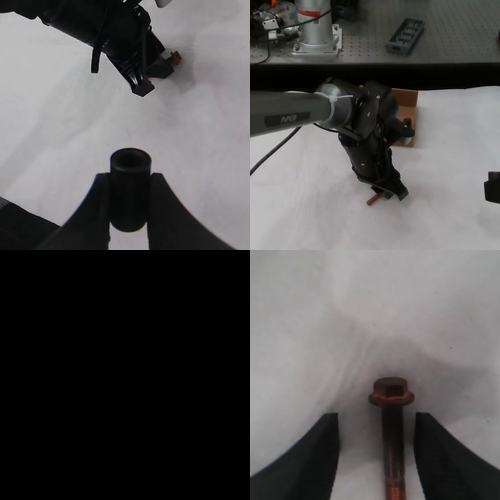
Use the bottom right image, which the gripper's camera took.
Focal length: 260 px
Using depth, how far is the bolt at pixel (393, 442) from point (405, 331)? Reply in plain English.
The direct distance between the bolt at pixel (393, 442) and point (405, 331) works out to 2.0 inches.
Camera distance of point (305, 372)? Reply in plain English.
Along the camera's viewing axis, point (305, 372) is 4.7 inches out.
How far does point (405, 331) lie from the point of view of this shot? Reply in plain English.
Point (405, 331) has a depth from the camera of 4.8 inches.
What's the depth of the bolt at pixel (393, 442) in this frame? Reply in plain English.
Seen from the camera, the bolt at pixel (393, 442) lies at a depth of 4.6 inches.
